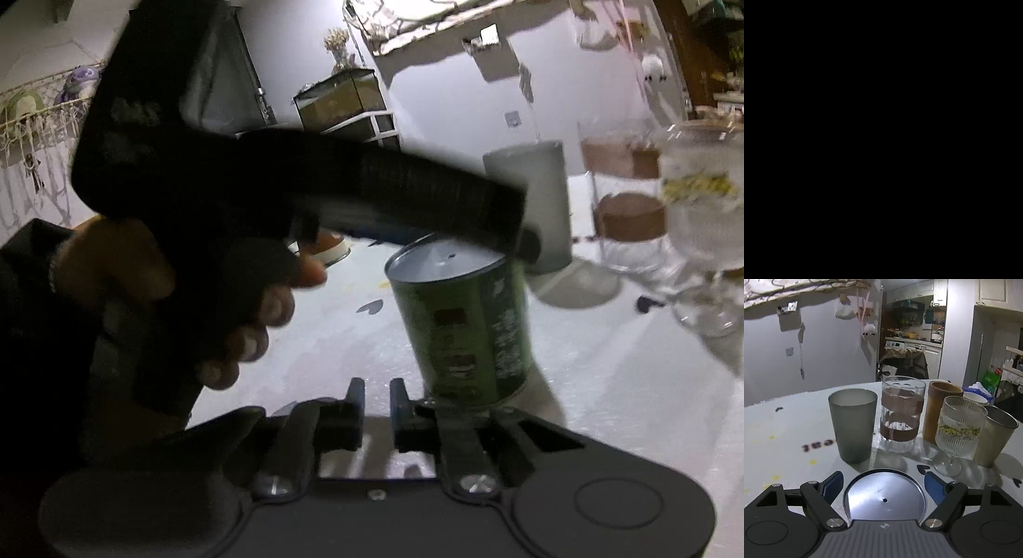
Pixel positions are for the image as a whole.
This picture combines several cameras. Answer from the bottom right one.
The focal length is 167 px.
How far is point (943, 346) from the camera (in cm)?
176.9
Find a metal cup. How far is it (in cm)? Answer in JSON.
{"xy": [994, 435], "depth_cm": 24.0}
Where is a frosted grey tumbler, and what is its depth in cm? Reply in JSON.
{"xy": [852, 426], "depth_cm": 24.0}
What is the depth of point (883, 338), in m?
2.98
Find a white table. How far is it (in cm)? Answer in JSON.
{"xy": [773, 451], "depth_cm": 28.5}
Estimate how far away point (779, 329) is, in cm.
75.9
